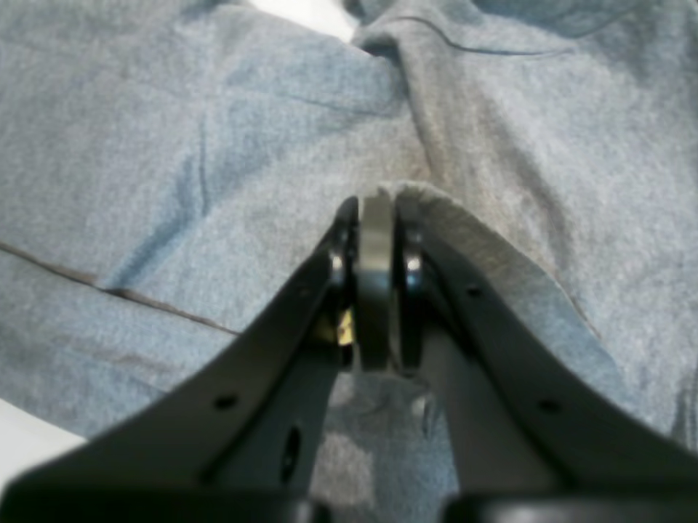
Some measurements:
* **the spot at pixel 452,167 depth from viewpoint:** 22 centimetres.
* **straight-line distance the spot at pixel 319,123 to the spot at pixel 324,172:** 3 centimetres.
* **viewer distance to the spot at pixel 324,172:** 25 centimetres.
